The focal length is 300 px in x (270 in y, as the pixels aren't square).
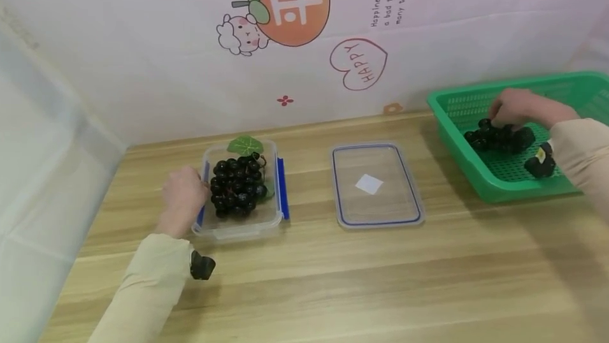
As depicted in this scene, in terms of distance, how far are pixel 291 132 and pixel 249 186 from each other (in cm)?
21.0

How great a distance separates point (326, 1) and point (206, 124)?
387 mm

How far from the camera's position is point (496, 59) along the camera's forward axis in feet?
2.035

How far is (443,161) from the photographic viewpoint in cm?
61.4

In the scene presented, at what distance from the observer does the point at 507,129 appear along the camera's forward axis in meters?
0.524

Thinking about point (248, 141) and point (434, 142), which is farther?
point (434, 142)

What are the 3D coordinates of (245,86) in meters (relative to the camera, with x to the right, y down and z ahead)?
(-0.119, -0.192, 0.597)

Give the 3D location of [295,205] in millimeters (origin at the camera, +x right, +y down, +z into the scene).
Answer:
(-16, 67, 560)

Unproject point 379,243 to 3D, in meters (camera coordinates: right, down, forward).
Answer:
(0.121, 0.127, 0.503)

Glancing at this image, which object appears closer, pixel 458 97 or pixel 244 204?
pixel 244 204

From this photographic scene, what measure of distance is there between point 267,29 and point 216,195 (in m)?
0.334

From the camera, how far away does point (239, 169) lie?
1.783 ft

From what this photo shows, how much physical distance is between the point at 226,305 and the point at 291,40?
484 millimetres

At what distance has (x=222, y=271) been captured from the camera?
493 mm

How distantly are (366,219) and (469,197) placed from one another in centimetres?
19.4

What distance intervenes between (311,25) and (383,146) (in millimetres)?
302

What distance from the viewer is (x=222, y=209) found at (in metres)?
0.532

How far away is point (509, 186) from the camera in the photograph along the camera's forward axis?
439mm

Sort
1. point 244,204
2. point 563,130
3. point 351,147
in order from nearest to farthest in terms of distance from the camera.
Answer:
point 563,130
point 244,204
point 351,147

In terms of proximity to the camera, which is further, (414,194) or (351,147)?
(351,147)

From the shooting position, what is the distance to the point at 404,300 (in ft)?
1.466

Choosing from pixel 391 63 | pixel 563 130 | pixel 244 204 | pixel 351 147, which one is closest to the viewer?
pixel 563 130

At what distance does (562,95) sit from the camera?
0.645 m
